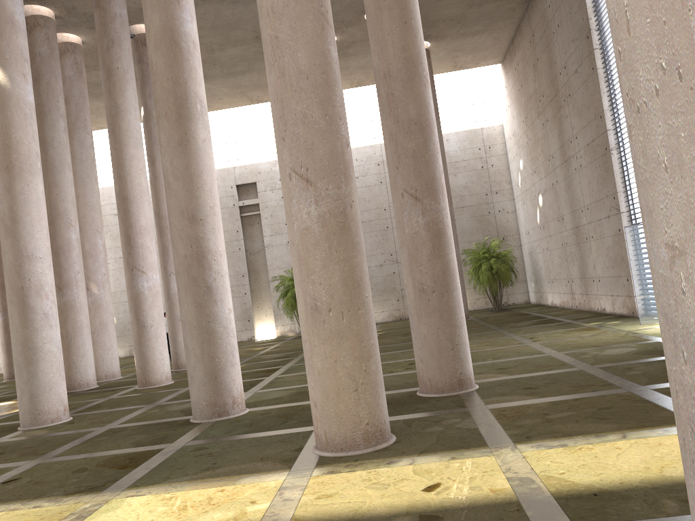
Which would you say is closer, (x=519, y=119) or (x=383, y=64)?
(x=383, y=64)

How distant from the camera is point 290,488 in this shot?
511cm

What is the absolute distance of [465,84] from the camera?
27679mm

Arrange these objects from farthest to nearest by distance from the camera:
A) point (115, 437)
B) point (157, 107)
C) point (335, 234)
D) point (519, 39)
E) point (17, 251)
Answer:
point (519, 39) > point (17, 251) > point (157, 107) > point (115, 437) > point (335, 234)

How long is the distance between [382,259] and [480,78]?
31.3 ft

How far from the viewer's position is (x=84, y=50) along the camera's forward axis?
19.4 meters

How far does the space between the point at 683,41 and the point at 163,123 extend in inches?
322

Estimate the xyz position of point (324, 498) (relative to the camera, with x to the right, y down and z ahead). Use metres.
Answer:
(-0.18, 1.88, 4.74)

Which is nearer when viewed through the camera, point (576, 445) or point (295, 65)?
point (576, 445)

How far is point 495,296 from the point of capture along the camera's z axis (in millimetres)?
25300

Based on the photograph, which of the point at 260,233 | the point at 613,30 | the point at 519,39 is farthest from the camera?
the point at 260,233

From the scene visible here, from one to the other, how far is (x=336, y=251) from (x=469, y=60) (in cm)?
2135

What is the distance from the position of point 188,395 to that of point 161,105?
19.0 feet

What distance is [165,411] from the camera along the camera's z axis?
10.3 m

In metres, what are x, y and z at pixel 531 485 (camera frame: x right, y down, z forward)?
(1.34, 1.65, 4.41)

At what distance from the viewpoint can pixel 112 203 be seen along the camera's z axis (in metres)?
28.9

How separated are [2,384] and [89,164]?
389 inches

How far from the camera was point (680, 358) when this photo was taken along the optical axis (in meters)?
2.20

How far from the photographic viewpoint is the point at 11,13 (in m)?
11.0

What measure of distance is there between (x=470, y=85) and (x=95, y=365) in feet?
65.1

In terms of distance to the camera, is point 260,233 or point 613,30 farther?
point 260,233

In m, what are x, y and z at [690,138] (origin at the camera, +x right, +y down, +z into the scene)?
(1.17, -0.42, 2.05)

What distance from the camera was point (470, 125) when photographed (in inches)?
1086
